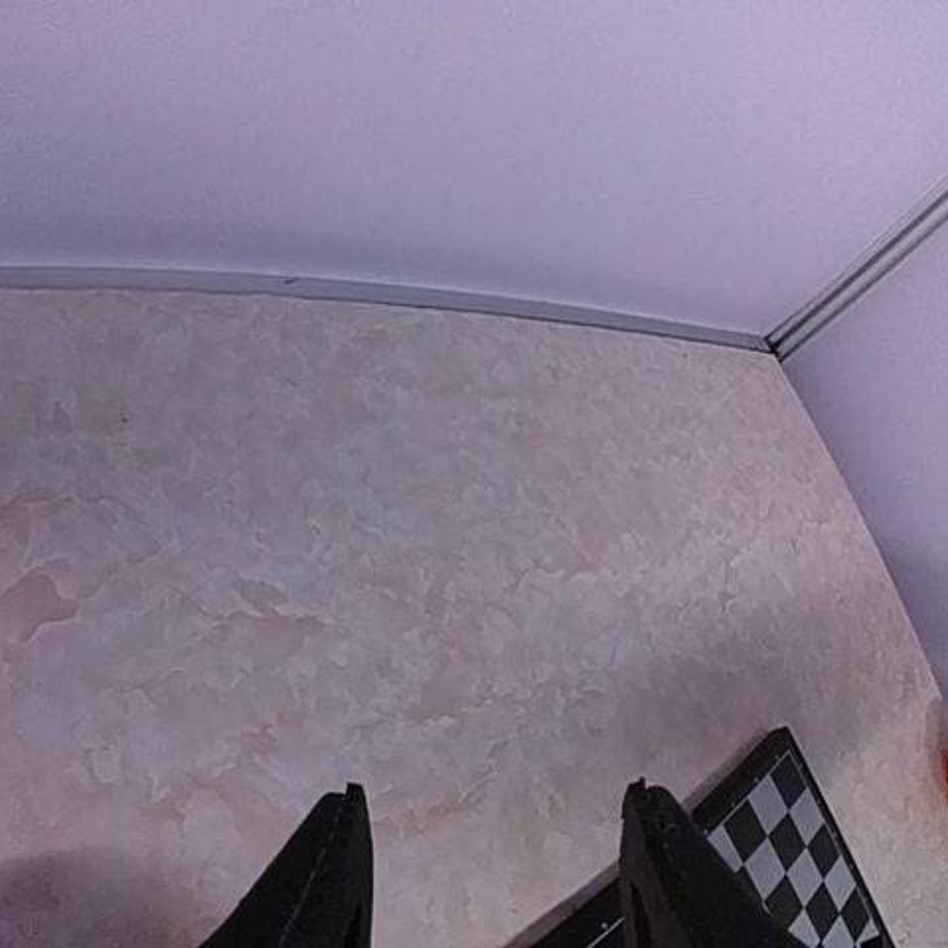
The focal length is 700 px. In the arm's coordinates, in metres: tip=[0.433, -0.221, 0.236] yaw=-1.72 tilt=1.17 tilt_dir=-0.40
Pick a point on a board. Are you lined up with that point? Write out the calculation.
Board: pixel (804, 840)
Where the gripper would land if lowered vertically: (227, 873)
Error right in the image ≈ 0.371 m
Error up in the image ≈ 0.021 m
Image right, in the arm's axes = (cos(yaw), sin(yaw)) = (cos(-1.72), sin(-1.72)) = (-0.149, -0.989)
Image up, in the arm's axes = (-sin(yaw), cos(yaw)) = (0.989, -0.149)
Move = error right × image right + error up × image up = 0.371 × (-0.149, -0.989) + 0.021 × (0.989, -0.149) = (-0.035, -0.370) m
Goal = tip + move = (0.433, -0.221) + (-0.035, -0.370) = (0.398, -0.591) m
Distance to move = √((-0.035)² + (-0.370)²) = 0.372 m
Lined up (within 0.02 m)? 0.372 ≥ 0.02, so no
